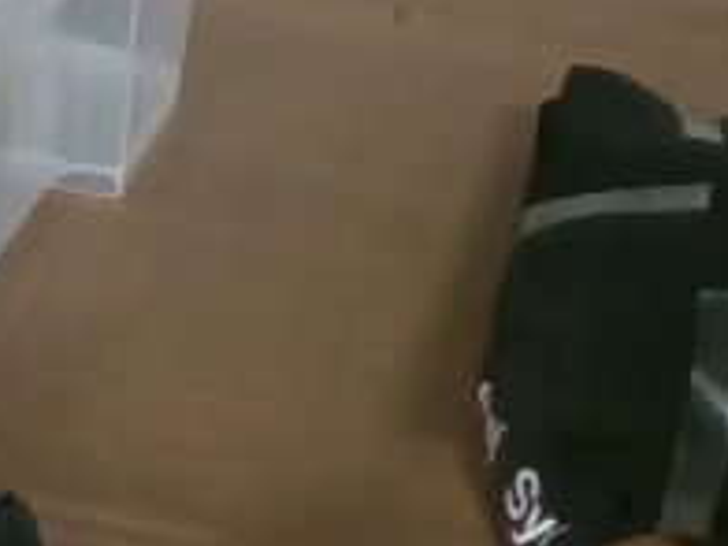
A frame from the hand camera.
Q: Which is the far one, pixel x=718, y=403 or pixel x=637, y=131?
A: pixel x=637, y=131
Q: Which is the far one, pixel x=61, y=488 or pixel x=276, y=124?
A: pixel x=276, y=124
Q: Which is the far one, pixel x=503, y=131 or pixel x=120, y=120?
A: pixel x=503, y=131
